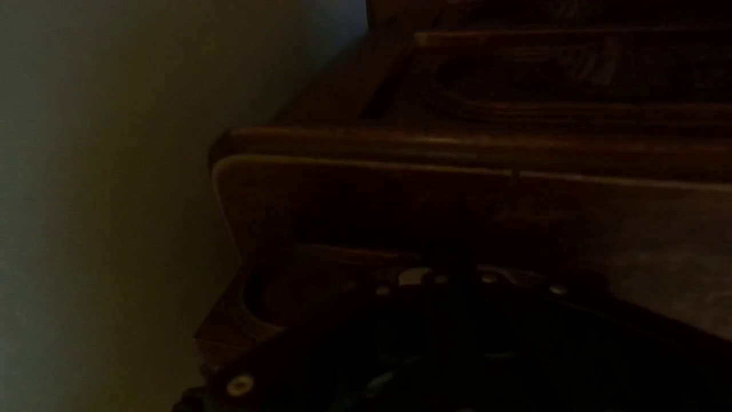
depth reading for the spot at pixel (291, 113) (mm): 277
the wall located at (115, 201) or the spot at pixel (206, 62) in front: wall located at (115, 201)
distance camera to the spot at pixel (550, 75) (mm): 310
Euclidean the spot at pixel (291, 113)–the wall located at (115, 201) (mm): 192
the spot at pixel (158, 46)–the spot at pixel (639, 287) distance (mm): 411
